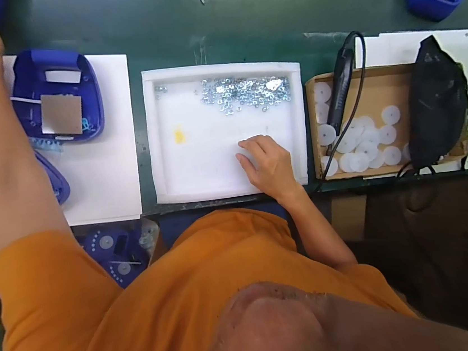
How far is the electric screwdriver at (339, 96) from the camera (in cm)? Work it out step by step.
Edge pixels: (351, 48), (336, 135)
Actual size across the line of sight ≈ 21.3 cm
Size in the image = √((351 - 336)² + (135 - 48)²) = 88 px
Focal length ≈ 210 px
Depth = focal length · actual size / size in the image = 210 · 21.3 / 88 = 50.8 cm
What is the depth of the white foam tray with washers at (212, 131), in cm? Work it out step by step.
Edge pixels: (147, 132), (306, 132)
Actual size across the line of sight ≈ 36.8 cm
Size in the image = 306 - 147 = 159 px
Depth = focal length · actual size / size in the image = 210 · 36.8 / 159 = 48.6 cm
